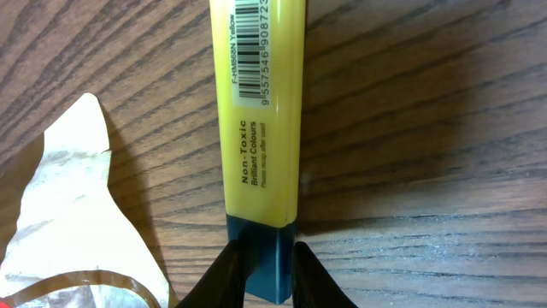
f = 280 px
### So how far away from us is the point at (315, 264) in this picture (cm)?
7.3 centimetres

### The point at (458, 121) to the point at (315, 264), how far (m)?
0.055 metres

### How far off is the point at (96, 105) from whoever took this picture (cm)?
11.6 centimetres

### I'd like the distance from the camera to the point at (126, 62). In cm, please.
10.4 centimetres

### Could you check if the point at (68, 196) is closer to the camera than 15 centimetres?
yes

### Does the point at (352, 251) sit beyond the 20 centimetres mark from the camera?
no

